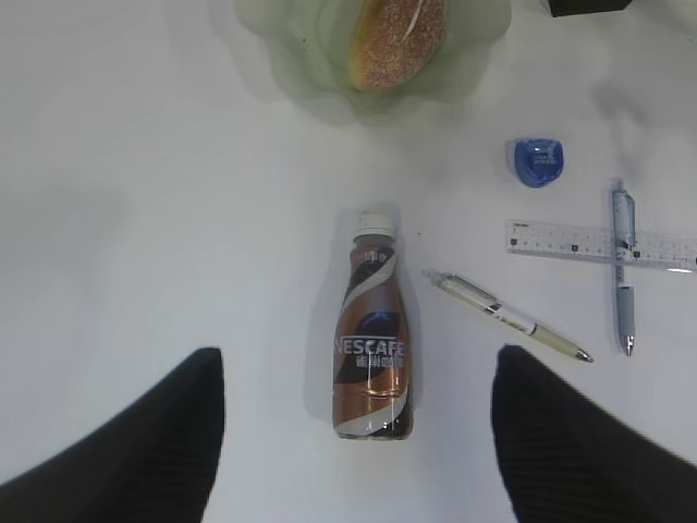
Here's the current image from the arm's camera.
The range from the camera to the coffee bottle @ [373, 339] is 37.5 centimeters.
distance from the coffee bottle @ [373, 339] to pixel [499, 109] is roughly 23.9 centimeters
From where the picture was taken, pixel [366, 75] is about 43.0 centimeters away.
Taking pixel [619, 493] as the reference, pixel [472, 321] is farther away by 36.9 centimeters.
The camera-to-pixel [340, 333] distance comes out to 39.0 centimeters.
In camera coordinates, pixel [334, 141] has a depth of 45.8 centimeters.
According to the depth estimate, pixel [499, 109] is 47.3 centimeters from the camera.
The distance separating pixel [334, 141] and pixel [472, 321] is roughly 19.0 centimeters.
